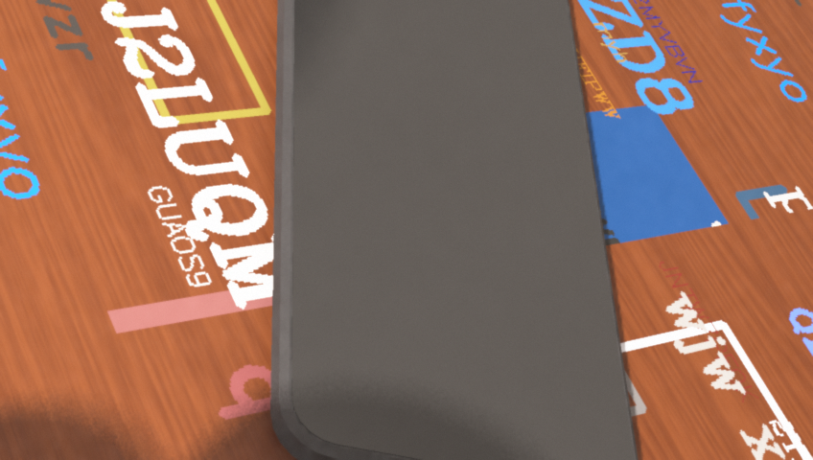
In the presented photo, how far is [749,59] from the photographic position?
0.441m

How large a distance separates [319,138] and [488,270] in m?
0.046

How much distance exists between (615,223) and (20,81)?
0.141m

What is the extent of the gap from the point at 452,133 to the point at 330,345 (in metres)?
0.072

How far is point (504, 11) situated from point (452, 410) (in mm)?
124

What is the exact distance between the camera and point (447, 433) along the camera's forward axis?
310 millimetres

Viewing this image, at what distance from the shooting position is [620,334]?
357mm

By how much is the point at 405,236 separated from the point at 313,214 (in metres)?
0.021

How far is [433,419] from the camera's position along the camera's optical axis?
31.1 centimetres

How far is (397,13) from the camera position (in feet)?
1.252

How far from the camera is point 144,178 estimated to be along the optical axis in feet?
1.085

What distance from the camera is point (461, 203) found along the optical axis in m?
0.351

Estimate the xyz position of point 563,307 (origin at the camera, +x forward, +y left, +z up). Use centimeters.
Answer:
(34.3, -3.4, -1.7)

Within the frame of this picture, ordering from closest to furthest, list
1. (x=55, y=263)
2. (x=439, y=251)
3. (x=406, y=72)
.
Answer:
1. (x=55, y=263)
2. (x=439, y=251)
3. (x=406, y=72)

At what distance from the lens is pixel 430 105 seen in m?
0.366

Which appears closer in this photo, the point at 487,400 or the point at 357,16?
the point at 487,400

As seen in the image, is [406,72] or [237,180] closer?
[237,180]

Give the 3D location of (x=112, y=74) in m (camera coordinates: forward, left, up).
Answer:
(0.345, 0.063, 0.034)

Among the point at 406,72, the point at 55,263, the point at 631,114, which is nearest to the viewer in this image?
the point at 55,263

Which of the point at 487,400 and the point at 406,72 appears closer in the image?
the point at 487,400

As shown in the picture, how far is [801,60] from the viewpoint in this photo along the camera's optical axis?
1.480 feet

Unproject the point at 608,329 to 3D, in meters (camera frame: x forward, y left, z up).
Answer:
(0.345, -0.043, -0.021)
